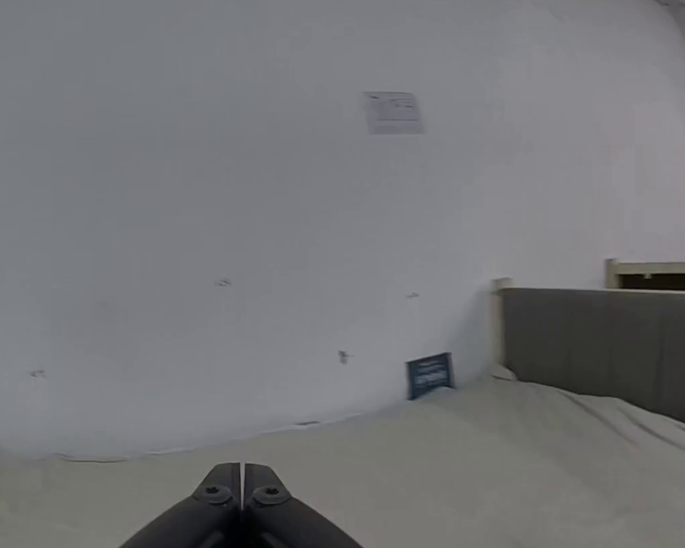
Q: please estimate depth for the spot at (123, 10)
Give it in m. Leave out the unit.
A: 0.994
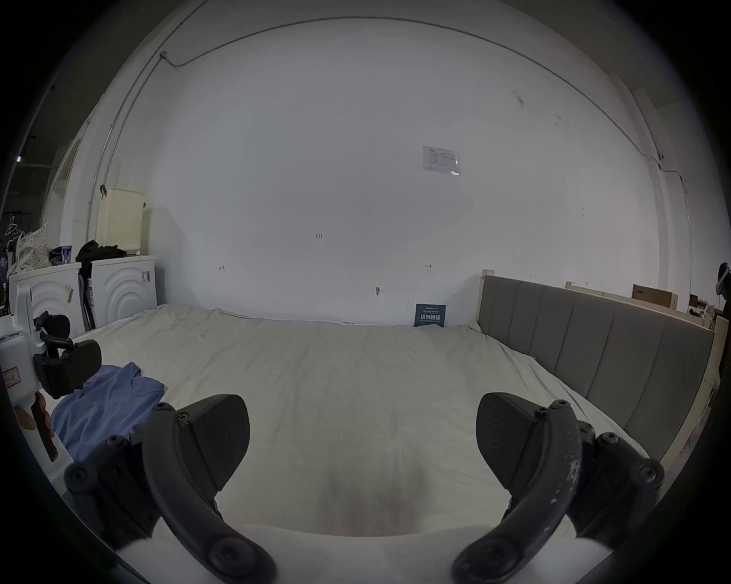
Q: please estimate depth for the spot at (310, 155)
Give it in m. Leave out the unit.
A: 1.058
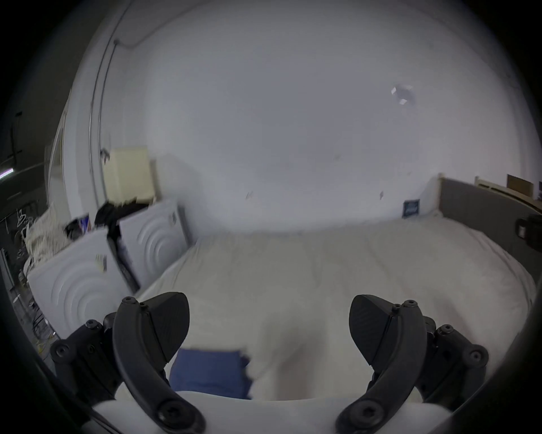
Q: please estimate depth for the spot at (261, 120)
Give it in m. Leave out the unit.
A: 0.970
